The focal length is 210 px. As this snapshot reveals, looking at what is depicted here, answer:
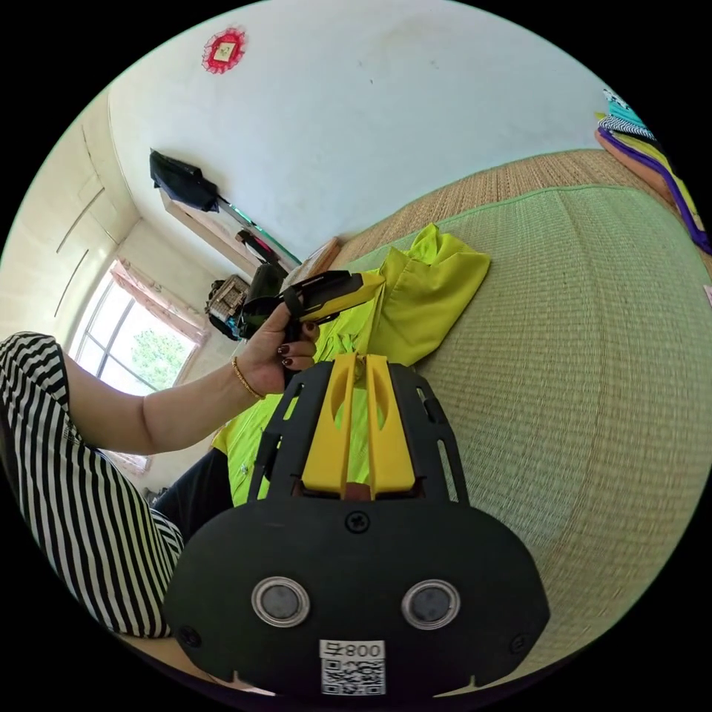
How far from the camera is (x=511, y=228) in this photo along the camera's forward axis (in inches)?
8.08

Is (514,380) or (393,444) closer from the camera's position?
(393,444)

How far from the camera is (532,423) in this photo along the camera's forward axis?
10.7cm

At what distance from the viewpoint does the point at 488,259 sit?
0.672 ft

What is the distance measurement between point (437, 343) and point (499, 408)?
0.094m

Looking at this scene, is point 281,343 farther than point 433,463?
Yes

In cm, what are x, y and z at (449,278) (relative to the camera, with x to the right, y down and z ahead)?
(10.7, -9.3, 20.6)

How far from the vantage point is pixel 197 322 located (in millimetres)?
2414

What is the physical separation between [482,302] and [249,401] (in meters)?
0.292

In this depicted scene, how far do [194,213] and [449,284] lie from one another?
2.383 metres

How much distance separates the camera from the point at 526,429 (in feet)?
0.356

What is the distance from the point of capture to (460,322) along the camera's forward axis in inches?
8.06

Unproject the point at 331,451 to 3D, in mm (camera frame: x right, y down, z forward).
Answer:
(-8, 31, 69)

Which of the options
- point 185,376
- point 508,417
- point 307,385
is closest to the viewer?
point 307,385

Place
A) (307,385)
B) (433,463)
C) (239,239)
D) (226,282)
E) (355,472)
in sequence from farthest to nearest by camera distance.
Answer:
1. (226,282)
2. (239,239)
3. (355,472)
4. (307,385)
5. (433,463)

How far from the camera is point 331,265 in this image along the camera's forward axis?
83.4cm

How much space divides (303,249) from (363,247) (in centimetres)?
64.3

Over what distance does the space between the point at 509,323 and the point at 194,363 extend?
344.5cm

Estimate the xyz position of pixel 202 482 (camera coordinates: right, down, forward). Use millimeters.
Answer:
(-421, 333, 424)

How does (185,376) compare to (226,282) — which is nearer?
(226,282)

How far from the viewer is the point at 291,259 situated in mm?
1253

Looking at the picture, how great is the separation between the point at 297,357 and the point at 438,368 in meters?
0.148

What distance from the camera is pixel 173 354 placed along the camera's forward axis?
2.382 meters
